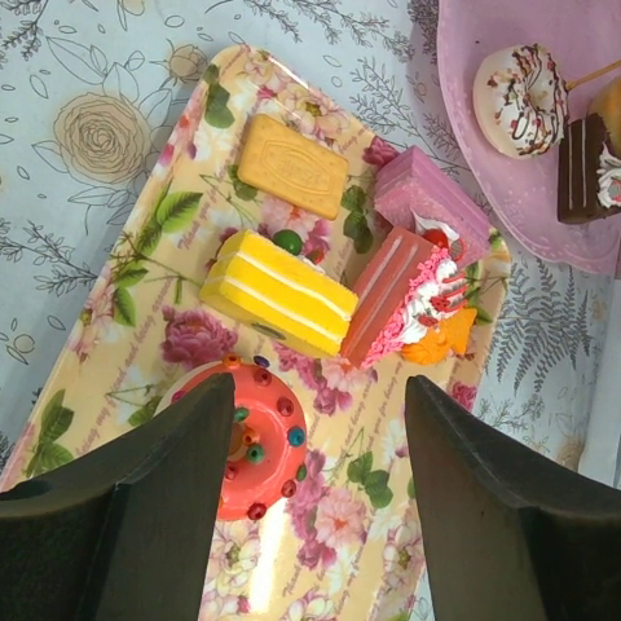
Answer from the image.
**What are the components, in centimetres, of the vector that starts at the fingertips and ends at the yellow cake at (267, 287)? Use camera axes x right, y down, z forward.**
(-2.4, -3.1, 9.1)

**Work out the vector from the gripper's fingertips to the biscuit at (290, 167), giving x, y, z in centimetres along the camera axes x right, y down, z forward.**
(-1.6, -9.1, 12.2)

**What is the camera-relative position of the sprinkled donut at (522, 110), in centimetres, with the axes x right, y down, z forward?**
(11.5, -12.2, 32.8)

